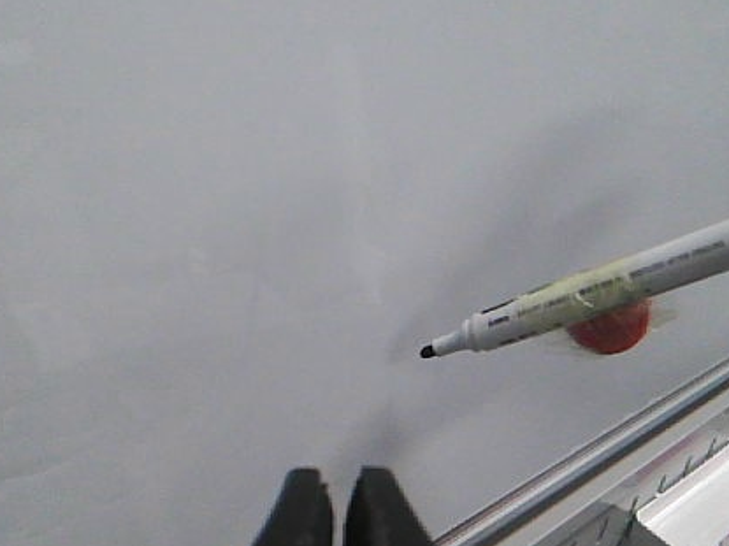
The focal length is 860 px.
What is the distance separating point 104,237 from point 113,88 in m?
0.04

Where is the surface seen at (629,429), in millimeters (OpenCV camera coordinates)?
(165, 97, 543)

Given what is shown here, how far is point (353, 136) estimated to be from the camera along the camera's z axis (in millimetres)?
271

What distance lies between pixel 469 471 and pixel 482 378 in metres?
0.06

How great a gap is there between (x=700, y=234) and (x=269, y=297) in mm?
136

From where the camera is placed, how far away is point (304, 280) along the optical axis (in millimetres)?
283

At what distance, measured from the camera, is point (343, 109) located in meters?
0.26

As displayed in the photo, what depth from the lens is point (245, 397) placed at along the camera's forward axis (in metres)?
0.29

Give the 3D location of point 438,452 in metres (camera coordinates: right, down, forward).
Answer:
(0.034, 0.082, 0.394)

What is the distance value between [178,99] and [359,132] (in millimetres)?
68

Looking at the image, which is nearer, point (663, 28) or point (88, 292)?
point (88, 292)

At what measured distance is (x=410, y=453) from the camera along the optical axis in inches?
14.83

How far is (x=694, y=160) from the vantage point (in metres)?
0.45

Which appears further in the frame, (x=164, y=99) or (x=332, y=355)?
(x=332, y=355)

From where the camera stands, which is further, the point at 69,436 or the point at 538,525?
the point at 538,525

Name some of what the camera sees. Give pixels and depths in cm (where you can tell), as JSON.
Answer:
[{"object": "white marker pen", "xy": [606, 287], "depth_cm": 28.2}, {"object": "board", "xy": [134, 162], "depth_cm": 22.1}, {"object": "red round magnet", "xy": [610, 329]}]

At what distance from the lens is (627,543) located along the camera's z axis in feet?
2.22

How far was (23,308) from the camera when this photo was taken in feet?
0.71
